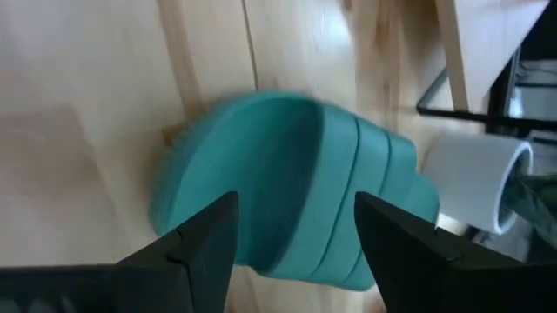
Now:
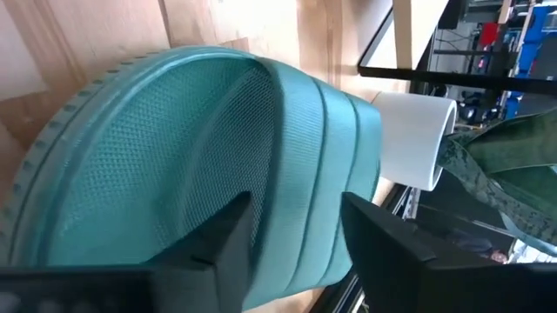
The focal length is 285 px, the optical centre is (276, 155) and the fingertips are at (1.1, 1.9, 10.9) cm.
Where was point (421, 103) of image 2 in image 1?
[486, 143]
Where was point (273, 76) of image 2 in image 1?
[319, 112]
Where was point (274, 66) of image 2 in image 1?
[322, 104]
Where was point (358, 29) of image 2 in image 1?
[417, 74]
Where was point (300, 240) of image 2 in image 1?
[328, 237]
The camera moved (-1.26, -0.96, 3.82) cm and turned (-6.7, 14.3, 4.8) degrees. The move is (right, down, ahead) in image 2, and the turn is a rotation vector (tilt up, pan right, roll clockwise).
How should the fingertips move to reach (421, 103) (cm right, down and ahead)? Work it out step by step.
Same point in image 1: (486, 143)
Lens distortion: small
Corrected for the turn = (486, 143) rotated by (6.7, -14.3, -4.8) degrees = (391, 100)
Disparity in x = 391 - 421 = -30 px
Pixels from centre = 391 - 276 = 115 px
Depth = (focal length * move right - pixels from centre * move ahead) / disparity = (285 * (-1.26) - 115 * 3.82) / (-30) = (-359.1 - 439.3) / (-30) = -798.4 / (-30) = 26.6 cm
Right of the camera ~ 13.7 cm
Down from the camera ~ -4.9 cm
Offset = (right, down, depth) - fingertips = (13.7, -4.9, 26.6) - (1.1, 1.9, 10.9) = (12.6, -6.8, 15.7) cm
Is that point where the fingertips would close? no
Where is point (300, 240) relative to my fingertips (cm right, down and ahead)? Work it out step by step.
Same point in image 1: (328, 237)
Lens distortion: small
Corrected for the turn = (328, 237) rotated by (6.7, -14.3, -4.8) degrees = (261, 199)
Disparity in y = 199 - 240 = -41 px
Pixels from centre = 199 - 155 = 44 px
Depth = (focal length * move down - pixels from centre * move ahead) / disparity = (285 * (-0.96) - 44 * 3.82) / (-41) = (-273.6 - 168.08) / (-41) = -441.68 / (-41) = 10.8 cm
Right of the camera = (x - centre x) * depth / focal length = (300 - 276) * 10.8 / 285 = 0.9 cm
Down from the camera = (y - centre y) * depth / focal length = (240 - 155) * 10.8 / 285 = 3.2 cm
Offset = (right, down, depth) - fingertips = (0.9, 3.2, 10.8) - (1.1, 1.9, 10.9) = (-0.2, 1.3, -0.1) cm
Is that point where the fingertips would close? maybe
